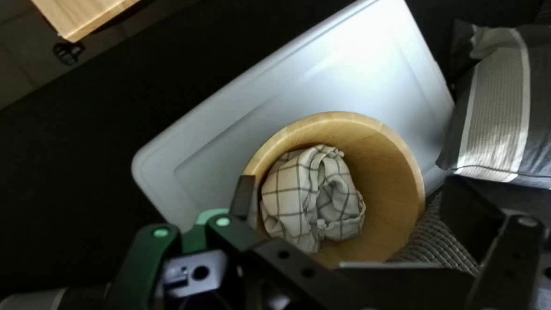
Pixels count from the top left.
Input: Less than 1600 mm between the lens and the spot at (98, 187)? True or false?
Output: true
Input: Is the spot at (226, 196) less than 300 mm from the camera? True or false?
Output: false
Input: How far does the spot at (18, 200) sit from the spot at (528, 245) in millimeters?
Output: 1039
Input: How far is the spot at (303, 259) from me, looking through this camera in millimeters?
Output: 90
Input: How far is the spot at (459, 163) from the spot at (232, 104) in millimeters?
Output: 411
